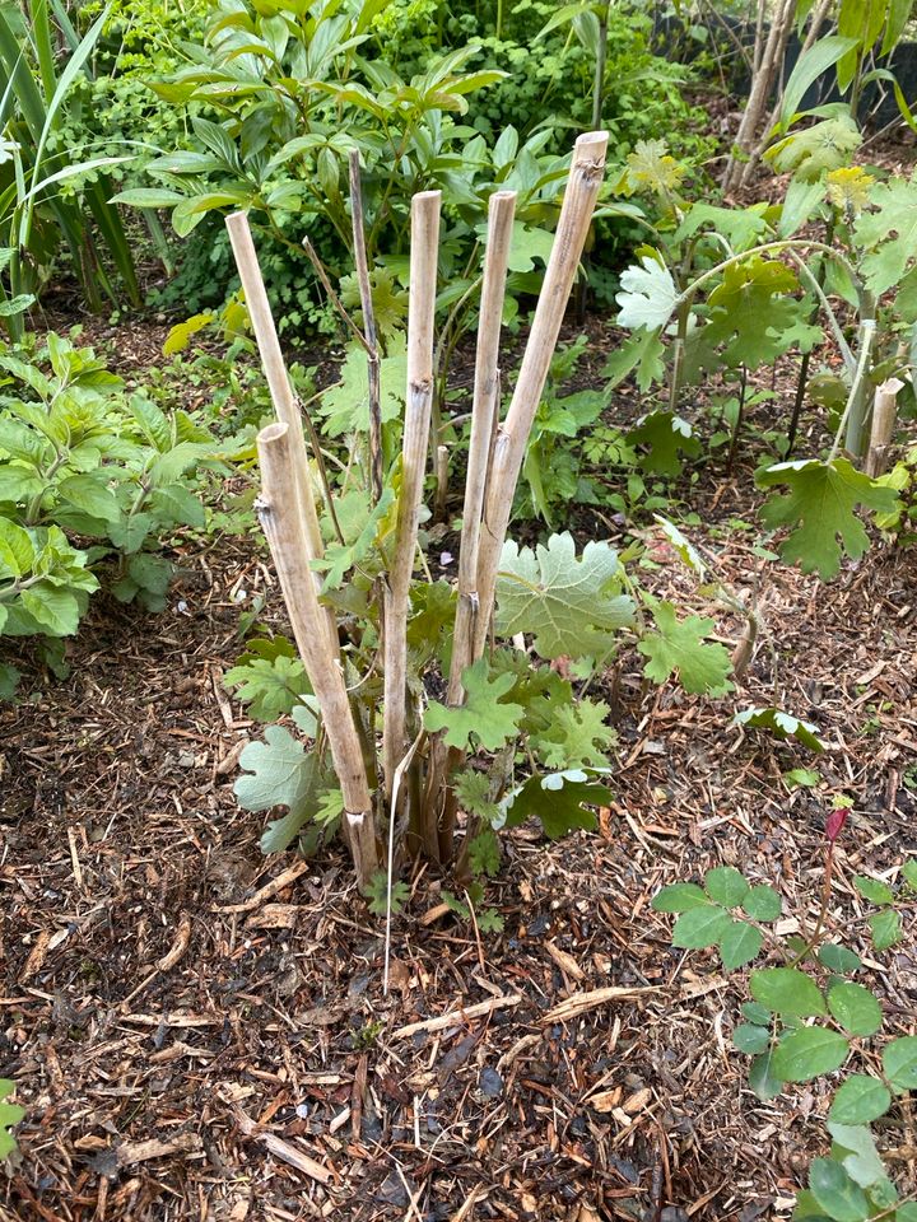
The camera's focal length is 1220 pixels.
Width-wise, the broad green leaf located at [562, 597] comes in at 90 mm.
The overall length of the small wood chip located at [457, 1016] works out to 90 mm.
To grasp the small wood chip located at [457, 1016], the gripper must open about 8 mm.
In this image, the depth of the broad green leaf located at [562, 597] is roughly 779 mm.
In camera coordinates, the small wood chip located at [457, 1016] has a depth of 823 mm.
